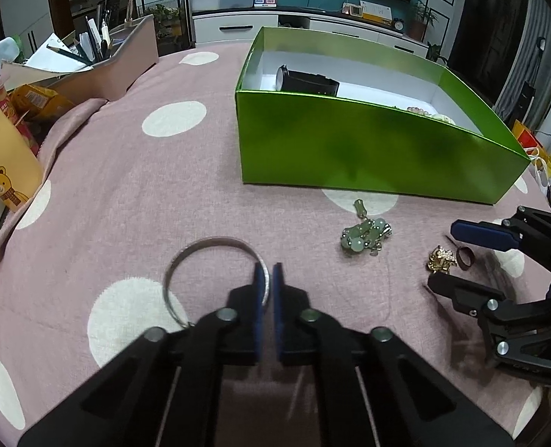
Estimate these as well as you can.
- the spot at pixel (104, 129) depth from viewpoint: 0.203 m
- the spot at pixel (371, 49) camera range: 0.223 m
- camera depth of the spot at pixel (421, 171): 0.146 m
